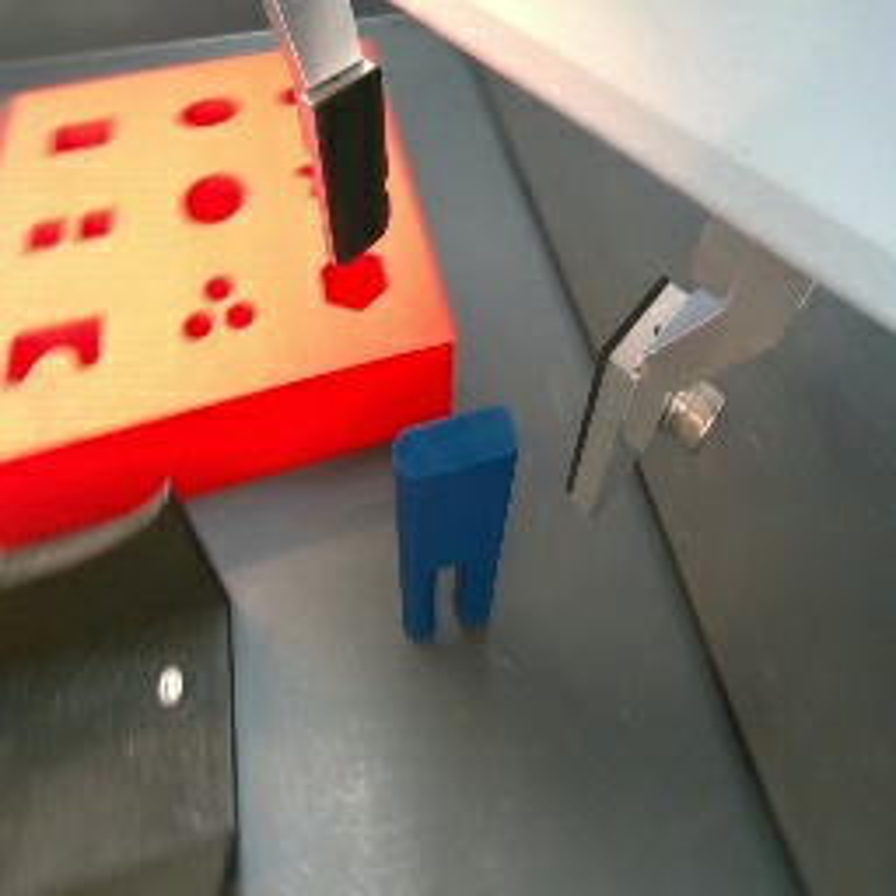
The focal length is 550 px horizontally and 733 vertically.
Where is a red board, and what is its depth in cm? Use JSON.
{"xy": [173, 306], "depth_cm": 26.5}
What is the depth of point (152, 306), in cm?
26.5
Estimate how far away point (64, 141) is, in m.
0.334
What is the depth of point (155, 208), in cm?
29.8
